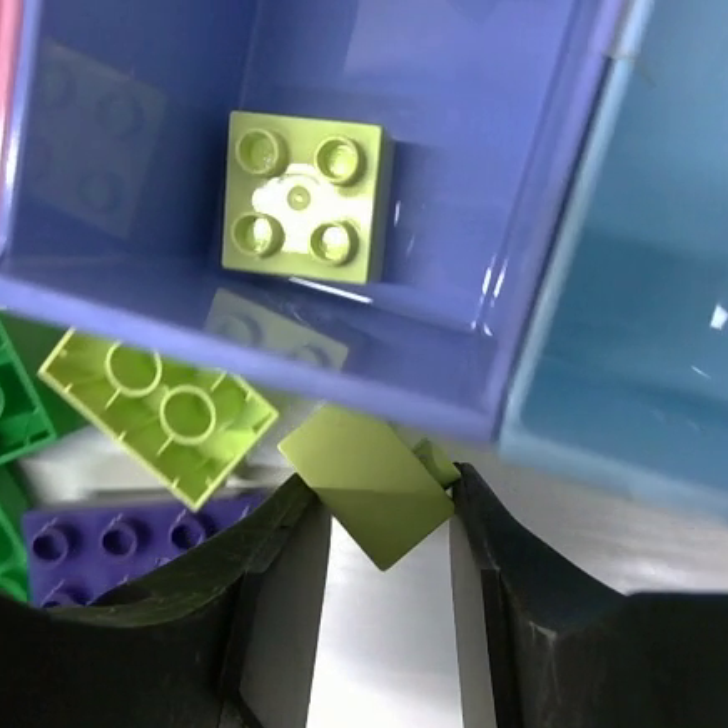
**Question:** If a box is put right beside the purple rectangular plastic brick at (84,550) on its left-hand side in the picture, is it horizontally closer to the yellow-green lego at (306,179) than the purple rectangular plastic brick at (84,550) is?
**Answer:** No.

**Question:** Compared with the yellow-green lego at (306,179), does the purple rectangular plastic brick at (84,550) have more room between it and the photo's bottom edge?
**Answer:** No.

**Question:** Using pixel coordinates with the origin at the top-left corner, does the purple rectangular plastic brick at (84,550) have a larger x value than the yellow-green lego at (306,179)?
**Answer:** No.

